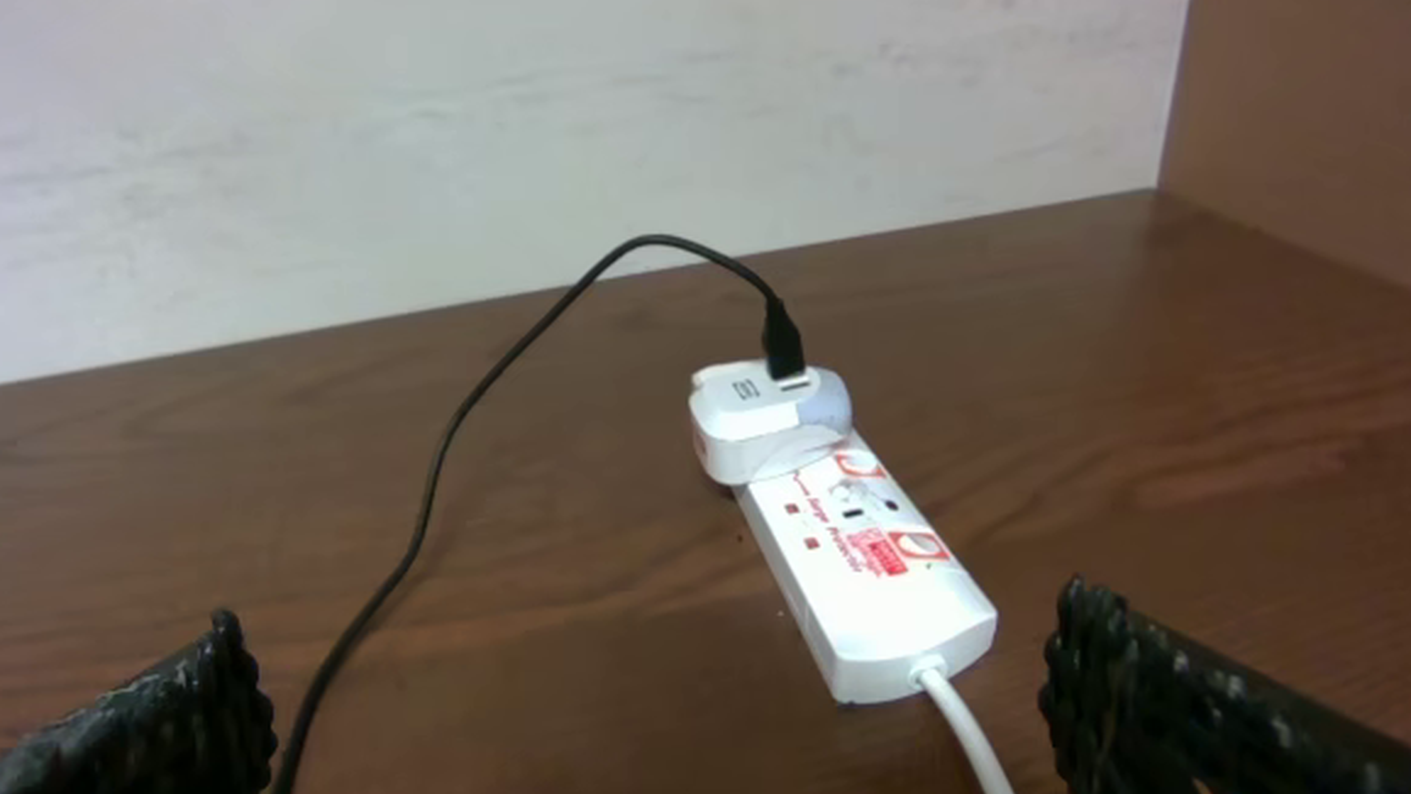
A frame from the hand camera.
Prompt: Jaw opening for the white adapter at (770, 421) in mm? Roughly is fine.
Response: 68 mm

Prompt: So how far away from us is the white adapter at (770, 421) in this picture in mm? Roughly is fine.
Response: 336 mm

